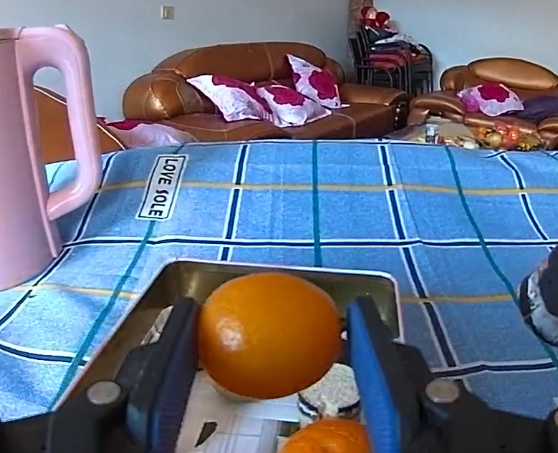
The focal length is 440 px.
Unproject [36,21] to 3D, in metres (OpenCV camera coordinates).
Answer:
(-1.277, -1.059, 1.856)

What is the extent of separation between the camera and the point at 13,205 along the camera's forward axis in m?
0.313

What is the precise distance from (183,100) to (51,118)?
1.332m

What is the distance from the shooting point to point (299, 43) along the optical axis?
11.895ft

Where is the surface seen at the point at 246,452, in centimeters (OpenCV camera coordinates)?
(-1.6, 11.2, 19.6)

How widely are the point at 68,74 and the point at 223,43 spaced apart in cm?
292.1

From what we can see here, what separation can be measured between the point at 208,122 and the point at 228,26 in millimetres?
1202

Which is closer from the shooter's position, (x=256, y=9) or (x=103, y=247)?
(x=103, y=247)

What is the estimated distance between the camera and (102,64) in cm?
226.8

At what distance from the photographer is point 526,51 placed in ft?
11.204

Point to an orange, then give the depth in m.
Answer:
(268,335), 0.106 m

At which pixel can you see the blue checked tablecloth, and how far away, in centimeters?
(428, 225), 39.6 centimeters

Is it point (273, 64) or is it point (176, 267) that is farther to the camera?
point (273, 64)

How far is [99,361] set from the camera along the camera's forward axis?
19.8 centimetres

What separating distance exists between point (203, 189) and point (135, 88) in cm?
223.2

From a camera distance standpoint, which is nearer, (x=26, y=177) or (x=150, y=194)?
(x=26, y=177)

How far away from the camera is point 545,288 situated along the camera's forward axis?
121 millimetres

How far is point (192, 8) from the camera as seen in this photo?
8.729 ft

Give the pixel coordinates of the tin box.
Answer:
[215, 275]

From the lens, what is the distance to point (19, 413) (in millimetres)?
200
